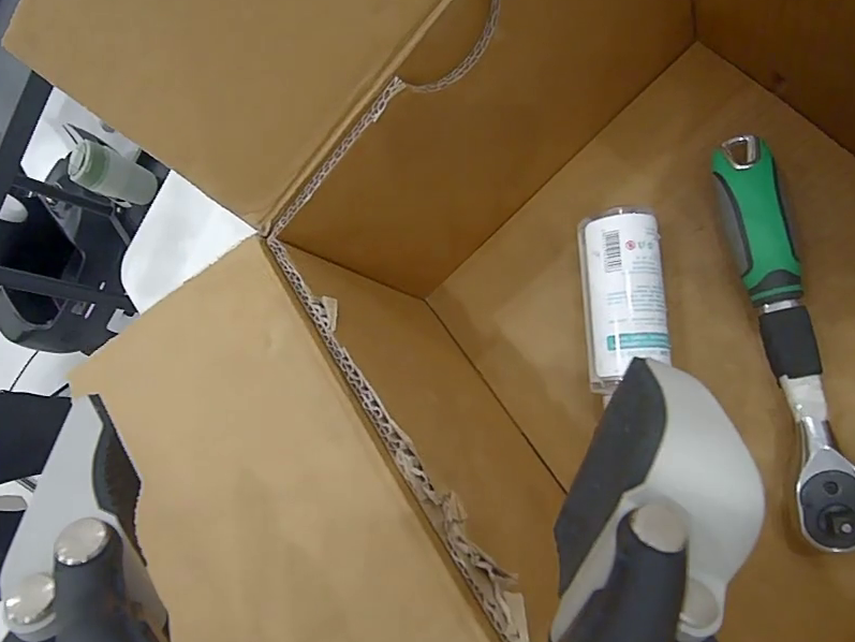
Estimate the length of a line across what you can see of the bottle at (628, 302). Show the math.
Actual size ≈ 4.1 cm
Opposite edges: (583, 306), (666, 299)
Apparent size = sqrt((666 - 583)^2 + (306 - 299)^2) = 83 px
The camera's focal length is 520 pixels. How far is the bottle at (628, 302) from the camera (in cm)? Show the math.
Distance from the camera = focal length * actual size / apparent size = 520 * 4.1 / 83 = 25.7 cm
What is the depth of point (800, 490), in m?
0.232
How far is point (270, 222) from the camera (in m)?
0.248
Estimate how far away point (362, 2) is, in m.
0.204
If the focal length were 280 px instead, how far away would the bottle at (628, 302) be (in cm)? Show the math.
Distance from the camera = focal length * actual size / apparent size = 280 * 4.1 / 83 = 13.8 cm
